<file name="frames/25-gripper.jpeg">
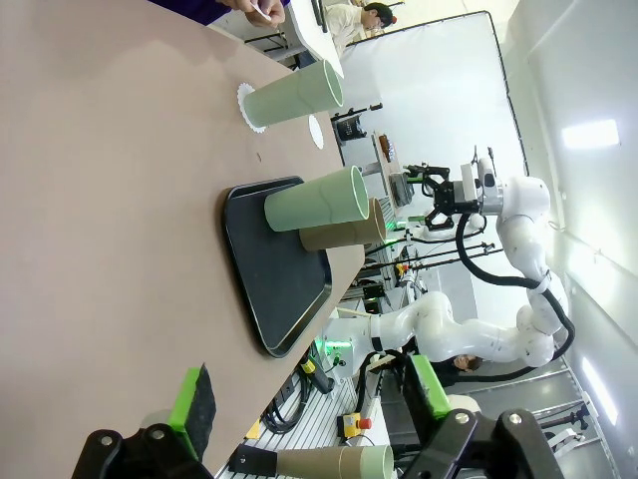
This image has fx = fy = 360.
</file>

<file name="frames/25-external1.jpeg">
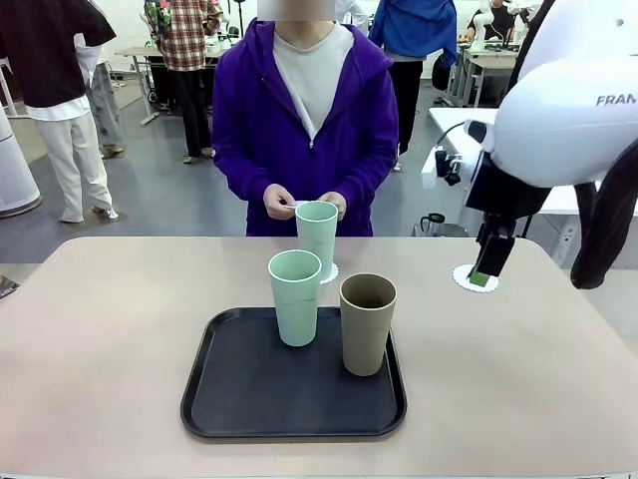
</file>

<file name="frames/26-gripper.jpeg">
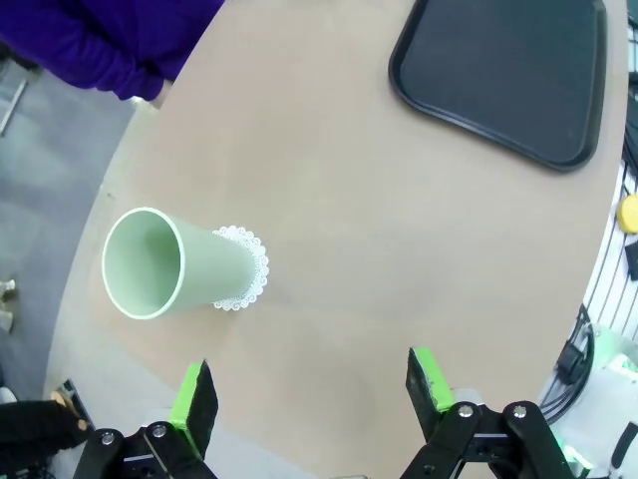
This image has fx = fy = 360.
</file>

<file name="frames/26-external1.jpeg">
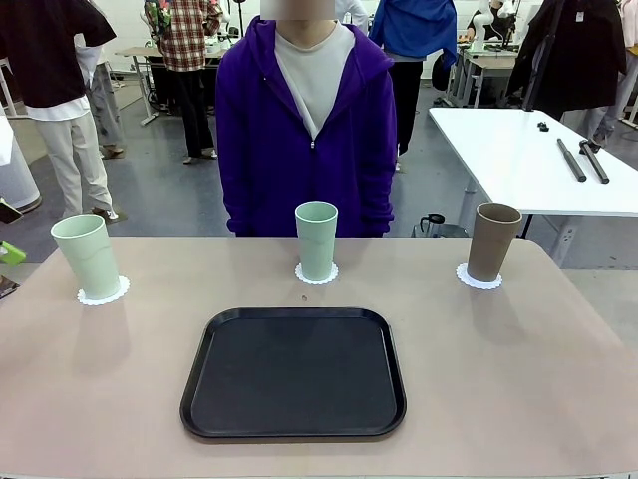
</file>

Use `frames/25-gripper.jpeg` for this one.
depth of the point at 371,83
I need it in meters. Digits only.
3.24
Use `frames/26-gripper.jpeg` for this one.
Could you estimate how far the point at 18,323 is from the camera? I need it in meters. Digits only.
1.70
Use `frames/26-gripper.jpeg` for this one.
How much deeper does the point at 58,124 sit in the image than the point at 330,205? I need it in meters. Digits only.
1.37
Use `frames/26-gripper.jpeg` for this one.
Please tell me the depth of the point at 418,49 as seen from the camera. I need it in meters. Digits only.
0.38
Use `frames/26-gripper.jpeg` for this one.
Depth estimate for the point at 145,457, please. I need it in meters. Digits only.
0.08
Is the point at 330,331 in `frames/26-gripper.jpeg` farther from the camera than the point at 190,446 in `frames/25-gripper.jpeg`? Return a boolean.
True
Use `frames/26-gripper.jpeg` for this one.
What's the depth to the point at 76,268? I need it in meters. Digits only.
1.57
